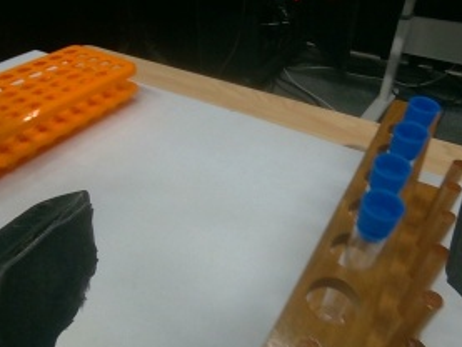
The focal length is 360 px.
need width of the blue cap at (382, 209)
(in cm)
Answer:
1.4 centimeters
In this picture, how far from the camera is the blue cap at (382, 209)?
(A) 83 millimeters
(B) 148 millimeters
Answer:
B
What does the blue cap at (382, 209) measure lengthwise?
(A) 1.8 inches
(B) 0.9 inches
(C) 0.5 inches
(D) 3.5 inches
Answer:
B
